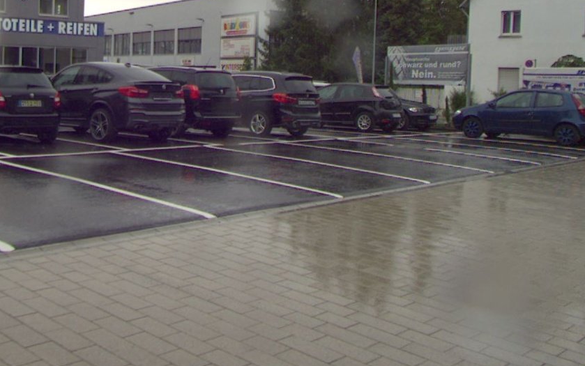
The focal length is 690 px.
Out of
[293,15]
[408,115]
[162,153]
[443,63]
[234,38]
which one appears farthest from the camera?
[234,38]

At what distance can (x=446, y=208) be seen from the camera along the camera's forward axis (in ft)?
29.6

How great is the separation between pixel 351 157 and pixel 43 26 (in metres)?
37.5

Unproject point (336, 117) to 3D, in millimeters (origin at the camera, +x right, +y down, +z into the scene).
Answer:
(1311, -1979, 22395)

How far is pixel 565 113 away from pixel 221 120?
9.84m

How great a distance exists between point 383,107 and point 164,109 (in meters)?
9.38

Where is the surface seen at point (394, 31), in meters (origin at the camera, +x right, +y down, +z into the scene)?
(6.72, -9.82, 48.48)

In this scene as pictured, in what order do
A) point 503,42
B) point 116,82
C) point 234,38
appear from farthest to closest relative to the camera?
point 234,38, point 503,42, point 116,82

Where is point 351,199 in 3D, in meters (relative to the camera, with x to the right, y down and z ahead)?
(0.70, 0.19, 9.26)

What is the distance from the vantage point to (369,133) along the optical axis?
21.7 meters

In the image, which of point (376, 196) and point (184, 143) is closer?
point (376, 196)

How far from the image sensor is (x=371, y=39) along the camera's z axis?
50.1 meters

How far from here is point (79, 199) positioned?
7341mm

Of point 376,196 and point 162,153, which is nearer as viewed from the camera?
point 376,196

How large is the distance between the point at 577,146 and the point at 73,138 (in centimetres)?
1304

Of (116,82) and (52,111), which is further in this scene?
(116,82)

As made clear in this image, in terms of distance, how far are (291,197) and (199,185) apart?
1163 millimetres

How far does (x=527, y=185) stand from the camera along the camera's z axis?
11.6m

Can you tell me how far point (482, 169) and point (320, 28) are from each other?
130 ft

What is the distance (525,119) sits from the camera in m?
21.0

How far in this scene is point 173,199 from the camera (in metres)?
7.83

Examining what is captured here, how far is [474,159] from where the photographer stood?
14534mm

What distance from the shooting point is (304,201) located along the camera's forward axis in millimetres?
8667
